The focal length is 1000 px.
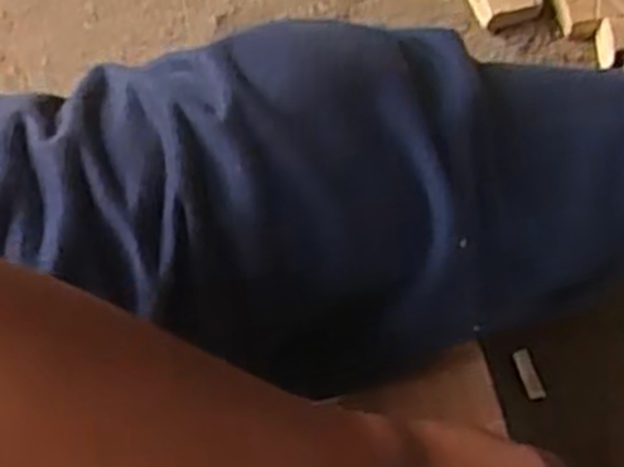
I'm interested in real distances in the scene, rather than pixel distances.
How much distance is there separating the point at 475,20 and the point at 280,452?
42.6cm

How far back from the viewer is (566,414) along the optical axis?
0.600 m

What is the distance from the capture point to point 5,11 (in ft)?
2.183

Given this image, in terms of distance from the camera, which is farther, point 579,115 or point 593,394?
point 593,394

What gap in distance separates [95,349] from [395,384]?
0.208 m

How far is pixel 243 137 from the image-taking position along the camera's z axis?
1.178ft

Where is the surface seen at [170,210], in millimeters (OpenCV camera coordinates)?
(-50, -8, 354)

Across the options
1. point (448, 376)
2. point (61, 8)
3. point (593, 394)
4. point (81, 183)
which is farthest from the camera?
point (61, 8)

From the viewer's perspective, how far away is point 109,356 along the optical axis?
27.1 cm

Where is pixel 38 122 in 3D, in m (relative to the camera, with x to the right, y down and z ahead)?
(-0.098, -0.040, 0.357)

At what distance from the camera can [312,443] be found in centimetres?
33.9

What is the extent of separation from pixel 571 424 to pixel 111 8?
0.398 meters

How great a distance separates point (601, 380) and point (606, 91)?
19.4 centimetres

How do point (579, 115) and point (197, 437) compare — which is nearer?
point (197, 437)

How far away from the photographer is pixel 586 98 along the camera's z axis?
484 millimetres

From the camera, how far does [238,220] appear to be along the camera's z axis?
0.361 metres

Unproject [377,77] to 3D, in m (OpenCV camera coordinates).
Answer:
(0.025, -0.060, 0.383)

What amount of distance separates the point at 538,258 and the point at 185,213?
164 millimetres

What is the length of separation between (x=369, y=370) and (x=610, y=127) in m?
0.169

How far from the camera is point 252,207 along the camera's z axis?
0.362 metres

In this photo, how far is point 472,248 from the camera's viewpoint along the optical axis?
1.347ft

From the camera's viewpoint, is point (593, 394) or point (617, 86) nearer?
point (617, 86)

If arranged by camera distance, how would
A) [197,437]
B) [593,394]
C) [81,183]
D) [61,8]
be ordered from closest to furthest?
[197,437] < [81,183] < [593,394] < [61,8]
